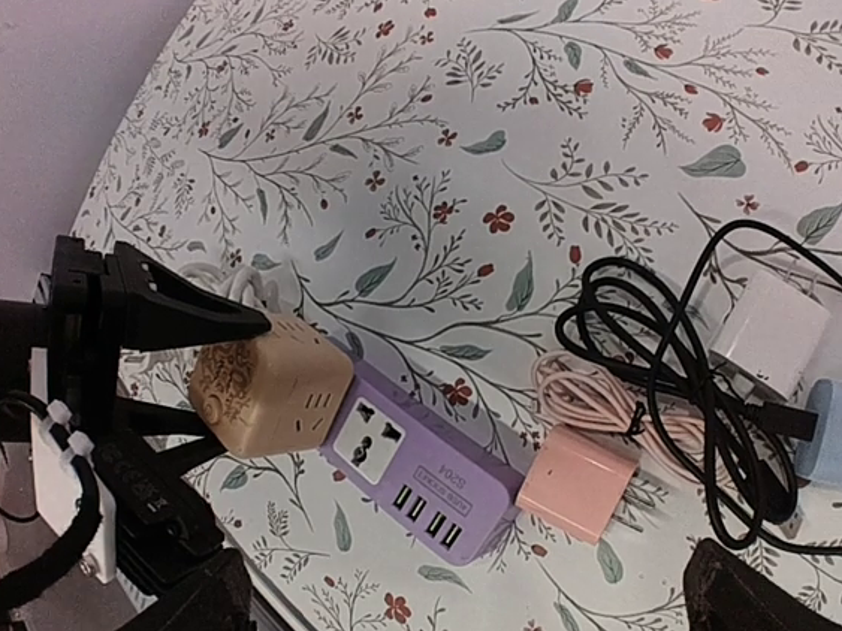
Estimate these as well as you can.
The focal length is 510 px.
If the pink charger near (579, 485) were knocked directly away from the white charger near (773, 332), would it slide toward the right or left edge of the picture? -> Left.
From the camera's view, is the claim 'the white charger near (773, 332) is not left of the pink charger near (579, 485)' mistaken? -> No.
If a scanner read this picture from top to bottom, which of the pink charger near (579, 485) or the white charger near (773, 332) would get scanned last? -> The pink charger.
